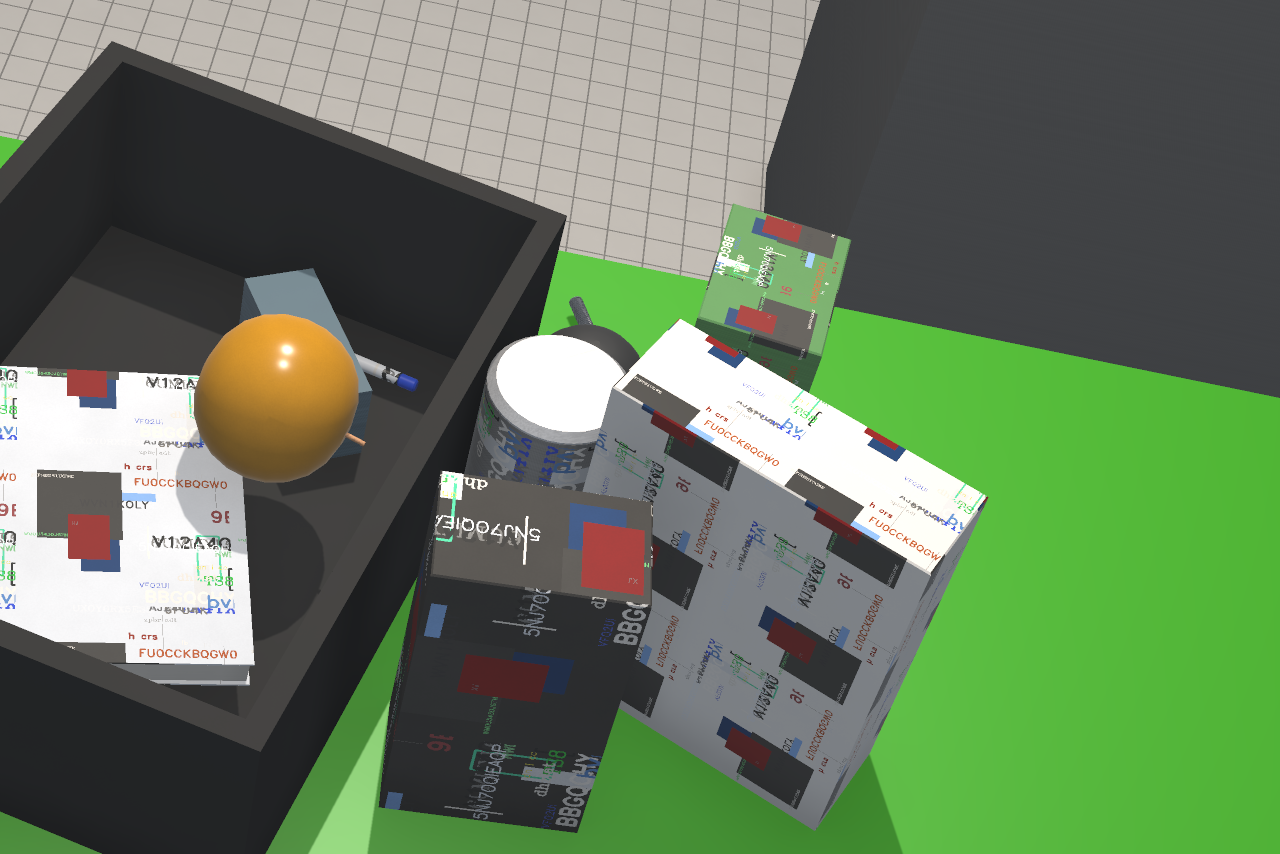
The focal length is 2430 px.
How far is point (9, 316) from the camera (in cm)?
125.7
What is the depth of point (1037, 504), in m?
1.363
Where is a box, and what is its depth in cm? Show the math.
Position in the image: (516, 651)
Edges: (404, 638), (630, 671)
Size in pixels = √((630 - 404)² + (671 - 638)²) = 228 px
Real size ≈ 10.2 cm
Distance from the camera = focal length × real size / size in pixels = 2430 × 10.2 / 228 = 108.7 cm
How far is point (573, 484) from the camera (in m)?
1.197
